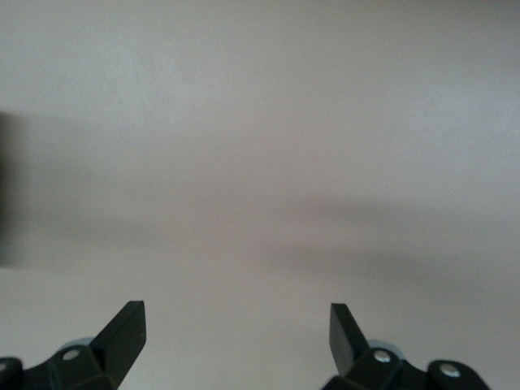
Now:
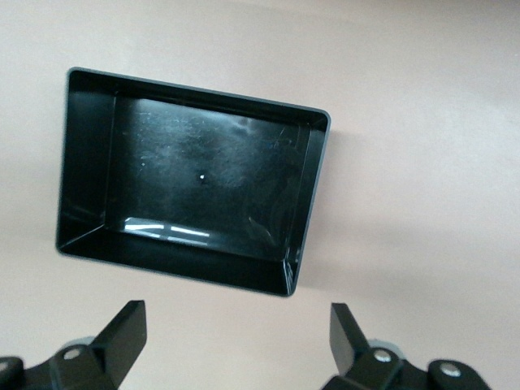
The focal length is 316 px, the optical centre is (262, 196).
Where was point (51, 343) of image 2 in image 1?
hidden
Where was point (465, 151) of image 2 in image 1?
out of view
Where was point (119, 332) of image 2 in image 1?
on the gripper
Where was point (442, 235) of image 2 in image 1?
[502, 230]
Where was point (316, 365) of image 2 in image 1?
hidden
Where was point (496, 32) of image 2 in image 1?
out of view
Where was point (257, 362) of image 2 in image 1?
[315, 367]
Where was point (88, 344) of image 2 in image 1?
on the gripper
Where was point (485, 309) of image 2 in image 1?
out of view
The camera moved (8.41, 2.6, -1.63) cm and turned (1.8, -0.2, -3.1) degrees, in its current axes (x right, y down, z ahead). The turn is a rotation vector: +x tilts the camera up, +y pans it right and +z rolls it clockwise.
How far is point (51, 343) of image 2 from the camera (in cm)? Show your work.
Same point in image 1: hidden, so can't triangulate
Depth ≈ 54.9 cm
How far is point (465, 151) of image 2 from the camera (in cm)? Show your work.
Same point in image 1: out of view, so can't triangulate
Depth ≈ 46.9 cm
